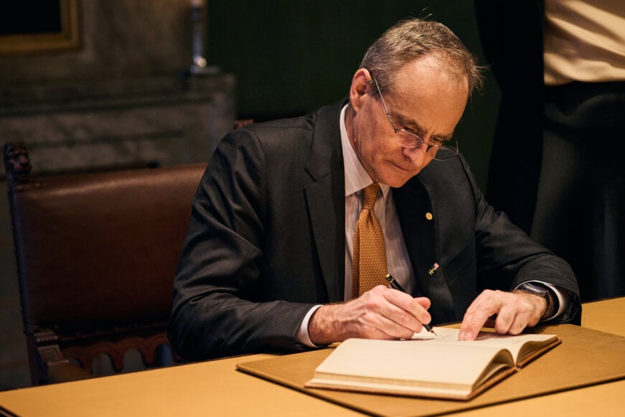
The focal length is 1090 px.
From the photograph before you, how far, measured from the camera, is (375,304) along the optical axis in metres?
1.88

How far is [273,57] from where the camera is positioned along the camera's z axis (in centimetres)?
526

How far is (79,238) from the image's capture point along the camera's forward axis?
2.45 meters

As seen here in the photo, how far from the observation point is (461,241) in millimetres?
2452

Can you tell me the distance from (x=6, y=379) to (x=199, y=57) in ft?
5.02

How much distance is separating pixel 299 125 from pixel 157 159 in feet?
7.55

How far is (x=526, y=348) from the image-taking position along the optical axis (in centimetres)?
180

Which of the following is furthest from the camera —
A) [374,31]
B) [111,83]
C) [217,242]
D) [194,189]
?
[374,31]

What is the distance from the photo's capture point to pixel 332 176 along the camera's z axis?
2.34m

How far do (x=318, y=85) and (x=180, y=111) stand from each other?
95 centimetres

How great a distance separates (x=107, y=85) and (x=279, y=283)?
7.80 feet

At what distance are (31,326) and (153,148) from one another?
7.32 feet

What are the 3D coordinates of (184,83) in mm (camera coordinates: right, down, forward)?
(-541, -526, 4620)

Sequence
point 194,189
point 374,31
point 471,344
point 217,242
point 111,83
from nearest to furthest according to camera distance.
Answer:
point 471,344 → point 217,242 → point 194,189 → point 111,83 → point 374,31

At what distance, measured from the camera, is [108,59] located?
4.48m

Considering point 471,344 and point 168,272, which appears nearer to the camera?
point 471,344

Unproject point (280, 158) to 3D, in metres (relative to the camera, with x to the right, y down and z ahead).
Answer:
(-0.07, -0.10, 2.32)

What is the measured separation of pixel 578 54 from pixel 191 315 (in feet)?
4.54

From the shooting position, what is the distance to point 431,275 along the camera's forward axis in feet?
7.79

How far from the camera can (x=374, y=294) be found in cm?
189

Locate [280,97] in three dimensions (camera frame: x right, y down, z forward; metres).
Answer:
(-0.16, -0.54, 5.30)

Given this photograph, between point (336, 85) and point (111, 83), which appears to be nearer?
point (111, 83)
